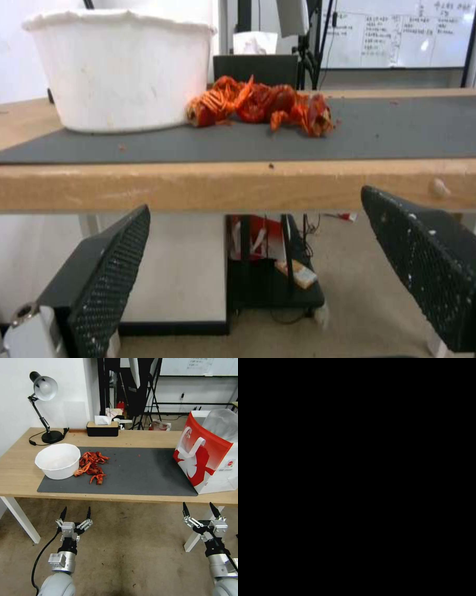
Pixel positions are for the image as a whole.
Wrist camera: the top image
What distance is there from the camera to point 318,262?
56.88 inches

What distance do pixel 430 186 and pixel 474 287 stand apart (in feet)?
0.45

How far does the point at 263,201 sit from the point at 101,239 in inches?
4.47

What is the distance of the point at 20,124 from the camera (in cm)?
34.9

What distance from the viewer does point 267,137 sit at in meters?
0.26

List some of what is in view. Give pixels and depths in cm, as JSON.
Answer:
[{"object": "white bowl", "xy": [120, 69], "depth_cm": 25.0}, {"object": "dark grey mat", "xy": [347, 140], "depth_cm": 24.4}]

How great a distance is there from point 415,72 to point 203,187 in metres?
3.47

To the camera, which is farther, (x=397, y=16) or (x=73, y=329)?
(x=397, y=16)

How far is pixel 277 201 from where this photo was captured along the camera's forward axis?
18.1 cm

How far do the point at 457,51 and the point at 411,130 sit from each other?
3.25 m

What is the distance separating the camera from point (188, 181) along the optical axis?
179mm

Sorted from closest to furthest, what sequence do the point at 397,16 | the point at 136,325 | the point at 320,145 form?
the point at 320,145 → the point at 136,325 → the point at 397,16

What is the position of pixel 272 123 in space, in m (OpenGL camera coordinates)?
(0.034, 0.042, -0.259)

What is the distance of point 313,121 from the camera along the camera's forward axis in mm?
247

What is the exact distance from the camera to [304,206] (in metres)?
0.18

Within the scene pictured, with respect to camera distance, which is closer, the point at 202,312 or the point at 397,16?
the point at 202,312

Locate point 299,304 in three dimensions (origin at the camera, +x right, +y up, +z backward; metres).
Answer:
(0.265, -0.403, -1.093)

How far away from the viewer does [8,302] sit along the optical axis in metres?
1.01
